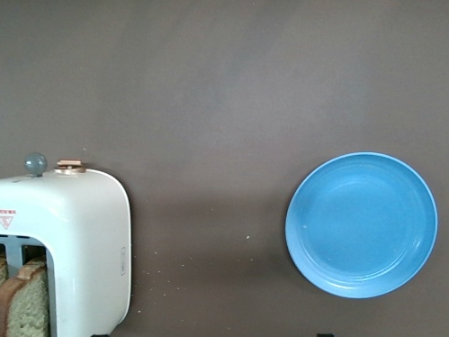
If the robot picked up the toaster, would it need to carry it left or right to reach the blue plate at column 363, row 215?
right

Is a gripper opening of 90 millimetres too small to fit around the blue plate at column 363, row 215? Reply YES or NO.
YES.

